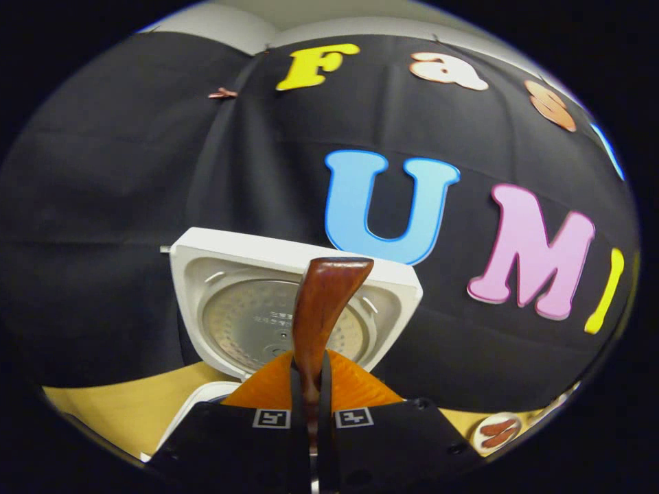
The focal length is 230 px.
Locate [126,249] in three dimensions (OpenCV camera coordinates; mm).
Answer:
(-800, 4, 594)

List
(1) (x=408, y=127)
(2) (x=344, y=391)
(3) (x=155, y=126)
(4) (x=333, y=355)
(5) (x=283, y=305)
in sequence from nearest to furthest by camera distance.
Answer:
(2) (x=344, y=391), (4) (x=333, y=355), (5) (x=283, y=305), (1) (x=408, y=127), (3) (x=155, y=126)

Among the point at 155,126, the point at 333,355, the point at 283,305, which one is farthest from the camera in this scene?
the point at 155,126

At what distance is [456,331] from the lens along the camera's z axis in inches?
17.08

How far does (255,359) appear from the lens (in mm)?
219

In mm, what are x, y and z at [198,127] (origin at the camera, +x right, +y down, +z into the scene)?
(-435, -471, 546)

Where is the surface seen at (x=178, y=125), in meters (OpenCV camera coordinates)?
(-0.534, -0.516, 0.542)

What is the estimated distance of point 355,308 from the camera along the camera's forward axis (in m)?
0.199

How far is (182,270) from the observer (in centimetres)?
16.3

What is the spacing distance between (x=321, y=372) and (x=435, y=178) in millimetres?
488

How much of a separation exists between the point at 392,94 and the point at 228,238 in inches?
23.66

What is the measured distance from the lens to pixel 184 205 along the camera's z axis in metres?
0.593

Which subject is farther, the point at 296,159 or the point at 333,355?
the point at 296,159

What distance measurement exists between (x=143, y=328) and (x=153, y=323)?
10.8 cm

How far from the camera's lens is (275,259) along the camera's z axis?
6.58 inches

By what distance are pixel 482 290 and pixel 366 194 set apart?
377 mm

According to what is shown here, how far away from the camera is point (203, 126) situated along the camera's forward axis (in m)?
0.544

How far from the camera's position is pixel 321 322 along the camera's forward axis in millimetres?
98

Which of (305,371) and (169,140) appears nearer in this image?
(305,371)

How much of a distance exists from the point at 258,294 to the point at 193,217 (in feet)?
1.861

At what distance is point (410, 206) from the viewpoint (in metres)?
0.470
